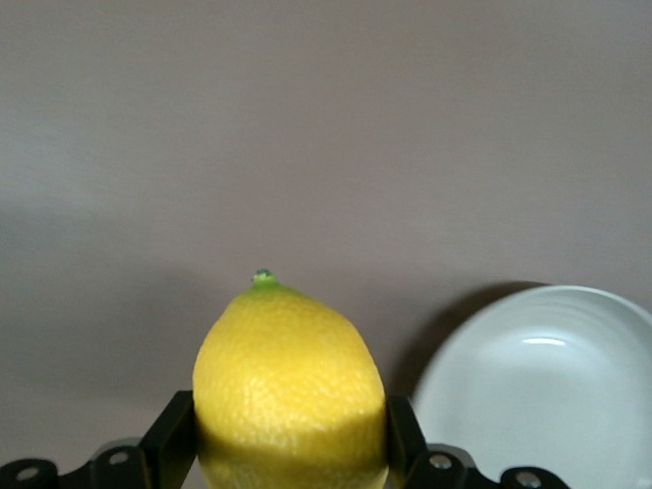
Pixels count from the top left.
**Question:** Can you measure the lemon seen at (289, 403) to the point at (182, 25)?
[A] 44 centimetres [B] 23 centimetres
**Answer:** [B]

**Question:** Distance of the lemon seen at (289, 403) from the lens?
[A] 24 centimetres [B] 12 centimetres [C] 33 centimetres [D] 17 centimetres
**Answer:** [B]

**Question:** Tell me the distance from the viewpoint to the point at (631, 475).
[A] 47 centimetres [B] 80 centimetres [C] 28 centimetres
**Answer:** [C]

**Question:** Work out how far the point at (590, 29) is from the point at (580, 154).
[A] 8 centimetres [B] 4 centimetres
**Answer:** [A]

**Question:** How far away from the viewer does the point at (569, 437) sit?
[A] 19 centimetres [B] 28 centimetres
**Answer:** [B]

